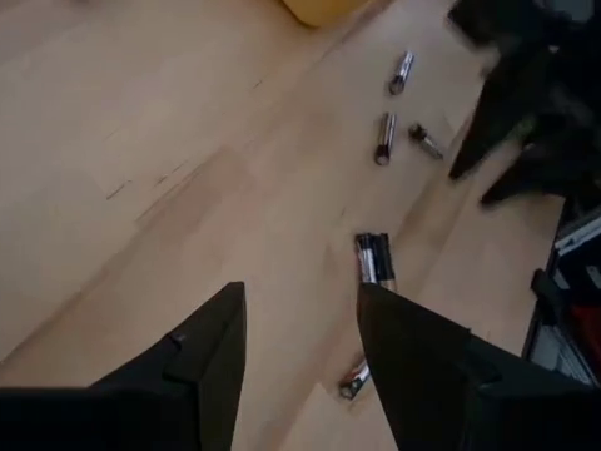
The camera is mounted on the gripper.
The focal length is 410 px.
Compute the depth of the spot at (427,421) in camera coordinates. In inches, please. No need to be exact.
Answer:
3
For this image, determine the depth of the spot at (244,204). In inches, please. No need to be exact.
Answer:
9
I want the one farther from the camera, the spot at (395,147) or the spot at (530,45).
Answer:
spot at (395,147)
depth from camera for the spot at (359,102)
In inches, please. No need to be exact.
Answer:
12
So how far away from us is the spot at (98,201) in this picture? In inches, please. No need to be exact.
Answer:
7
What depth does the camera see the spot at (431,358) at? In inches, please. No need to be exact.
Answer:
3
